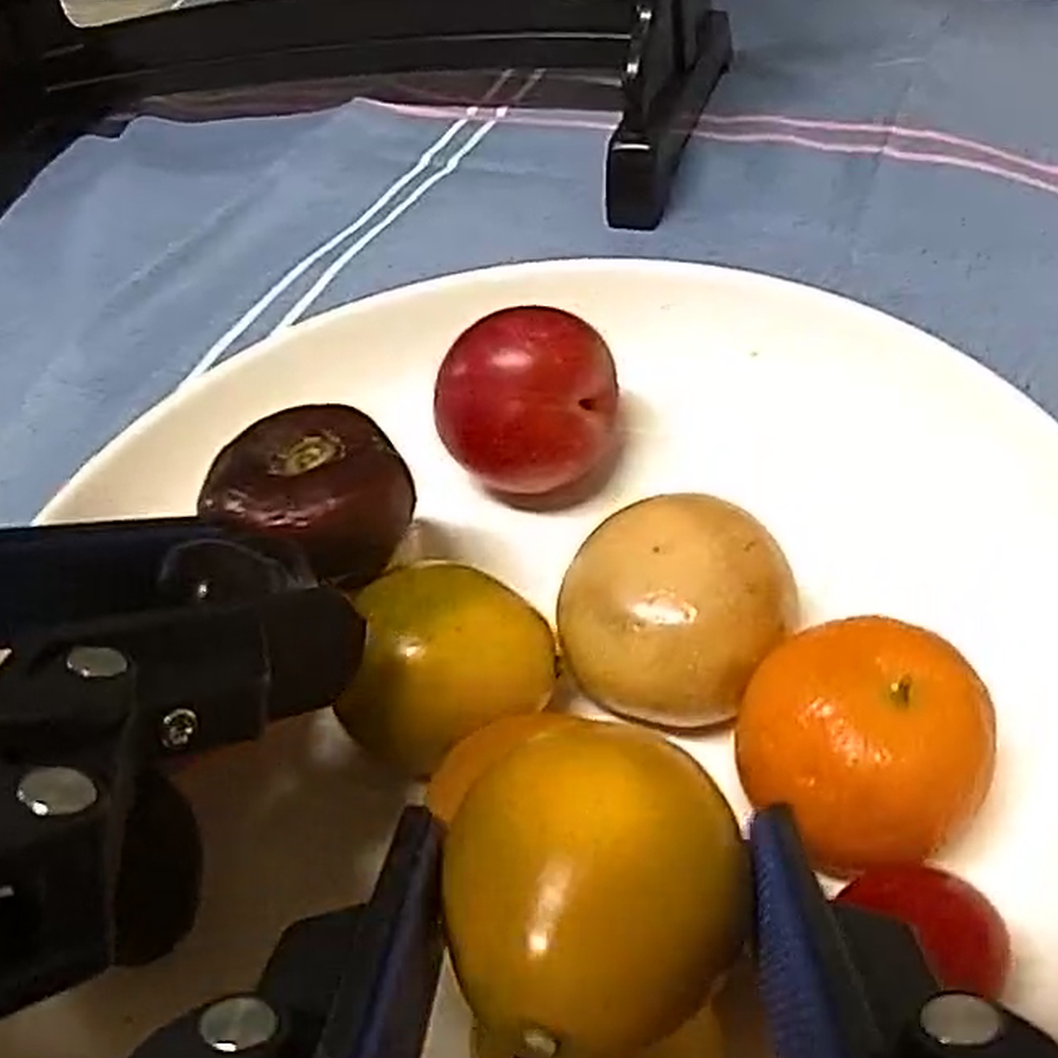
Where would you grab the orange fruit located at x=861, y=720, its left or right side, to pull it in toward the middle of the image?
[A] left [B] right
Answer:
A
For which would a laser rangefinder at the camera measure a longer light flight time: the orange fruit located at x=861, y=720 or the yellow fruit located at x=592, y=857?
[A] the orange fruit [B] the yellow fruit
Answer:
A
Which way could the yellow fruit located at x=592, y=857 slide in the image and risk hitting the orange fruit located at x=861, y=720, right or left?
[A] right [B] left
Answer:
A
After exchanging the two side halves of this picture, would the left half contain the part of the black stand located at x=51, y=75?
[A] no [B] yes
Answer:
A
